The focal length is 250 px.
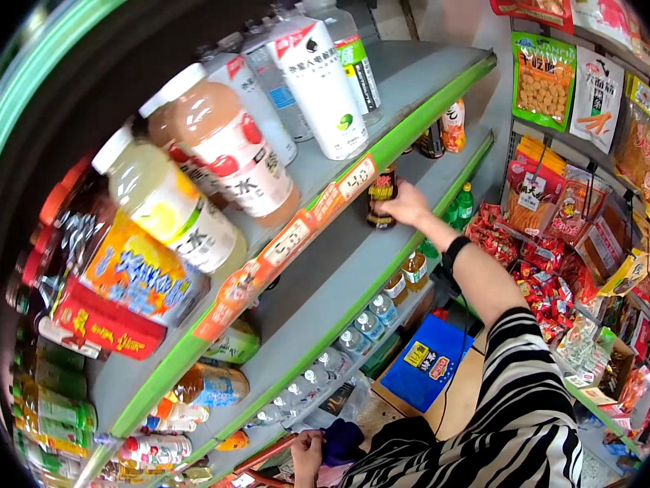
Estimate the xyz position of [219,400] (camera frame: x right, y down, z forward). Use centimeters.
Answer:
(-22.0, 32.1, 40.7)

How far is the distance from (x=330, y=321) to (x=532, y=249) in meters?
0.74

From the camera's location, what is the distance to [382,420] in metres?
1.03

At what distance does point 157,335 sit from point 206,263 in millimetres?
131

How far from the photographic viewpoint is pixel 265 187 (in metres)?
0.24

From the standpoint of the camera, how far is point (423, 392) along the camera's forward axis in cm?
62.1

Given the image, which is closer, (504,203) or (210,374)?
(210,374)

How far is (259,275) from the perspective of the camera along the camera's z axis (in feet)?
0.93

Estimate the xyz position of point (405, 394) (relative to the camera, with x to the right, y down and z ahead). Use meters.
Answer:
(0.246, 0.466, 0.644)

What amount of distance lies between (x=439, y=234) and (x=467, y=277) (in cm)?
9.2

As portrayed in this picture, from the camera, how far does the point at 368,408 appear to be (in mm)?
1118

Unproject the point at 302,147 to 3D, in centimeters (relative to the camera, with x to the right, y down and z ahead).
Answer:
(-3.8, -15.5, 38.0)

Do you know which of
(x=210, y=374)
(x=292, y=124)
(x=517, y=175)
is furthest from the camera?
(x=517, y=175)

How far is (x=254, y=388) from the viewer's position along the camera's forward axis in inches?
18.73

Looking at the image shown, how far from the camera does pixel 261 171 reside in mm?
232

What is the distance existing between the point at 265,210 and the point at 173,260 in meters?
0.12

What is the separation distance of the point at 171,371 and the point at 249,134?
0.30 m

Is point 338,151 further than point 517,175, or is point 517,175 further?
point 517,175

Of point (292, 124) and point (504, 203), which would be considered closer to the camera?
point (292, 124)

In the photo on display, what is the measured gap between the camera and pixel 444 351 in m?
0.66

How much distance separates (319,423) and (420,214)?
0.96 meters

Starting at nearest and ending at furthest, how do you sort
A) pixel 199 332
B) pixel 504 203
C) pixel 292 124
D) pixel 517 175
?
pixel 199 332, pixel 292 124, pixel 517 175, pixel 504 203

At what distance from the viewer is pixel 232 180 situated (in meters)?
0.23
